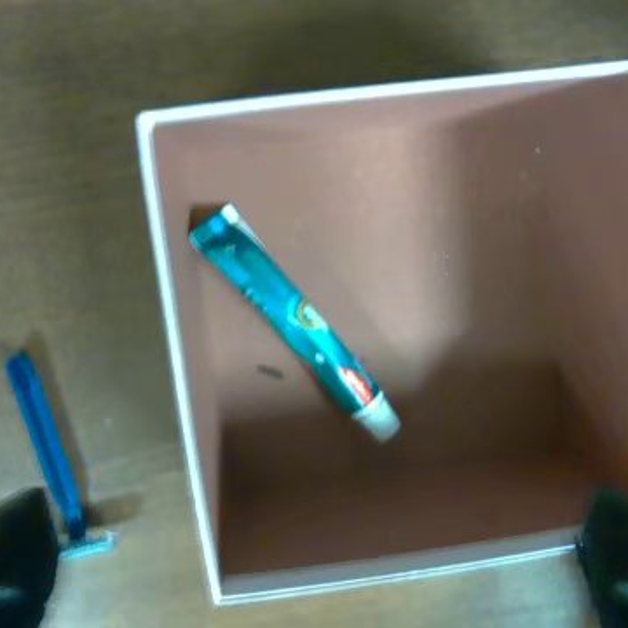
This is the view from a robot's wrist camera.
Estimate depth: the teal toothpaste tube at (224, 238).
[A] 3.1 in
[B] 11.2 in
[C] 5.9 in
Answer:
B
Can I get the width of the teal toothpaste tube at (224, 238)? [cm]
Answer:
2.2 cm
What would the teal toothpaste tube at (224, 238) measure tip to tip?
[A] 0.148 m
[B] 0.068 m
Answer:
A
